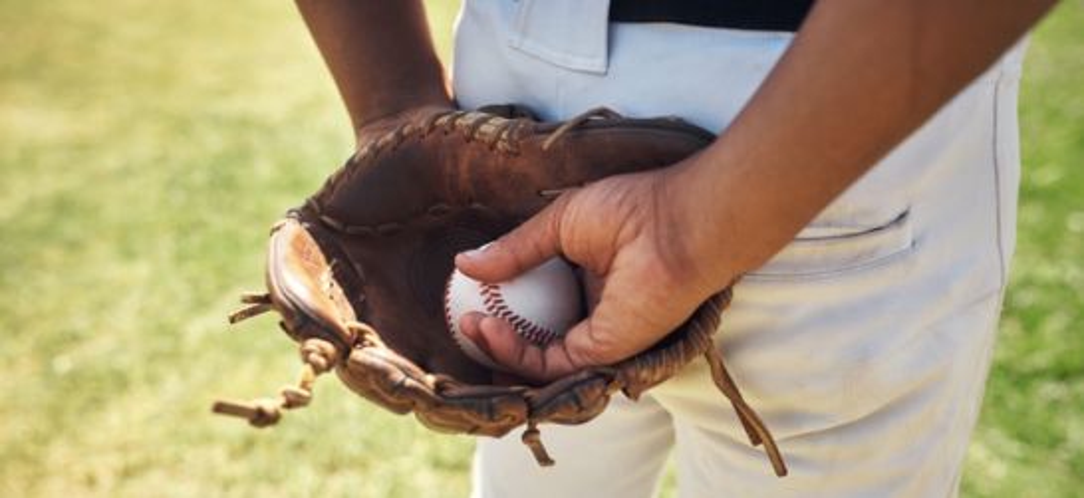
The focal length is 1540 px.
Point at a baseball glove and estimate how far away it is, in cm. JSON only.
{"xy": [413, 245], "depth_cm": 90.1}
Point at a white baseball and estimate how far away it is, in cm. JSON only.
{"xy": [517, 304], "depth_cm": 85.2}
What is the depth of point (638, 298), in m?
0.716
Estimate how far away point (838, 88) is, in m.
0.631
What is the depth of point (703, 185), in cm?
68.2
